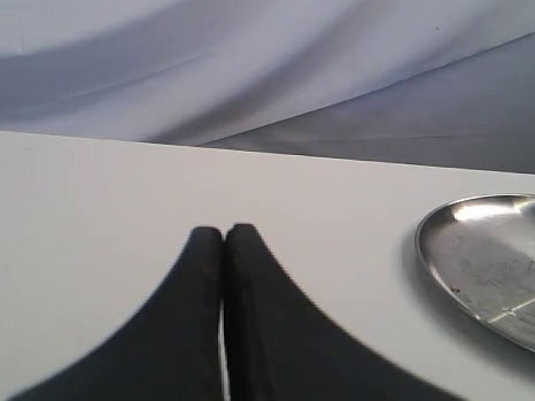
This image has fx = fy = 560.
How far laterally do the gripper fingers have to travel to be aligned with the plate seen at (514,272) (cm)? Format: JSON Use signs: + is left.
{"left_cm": -23.6}

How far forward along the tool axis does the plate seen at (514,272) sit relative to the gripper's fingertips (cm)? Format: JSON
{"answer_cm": 29.1}

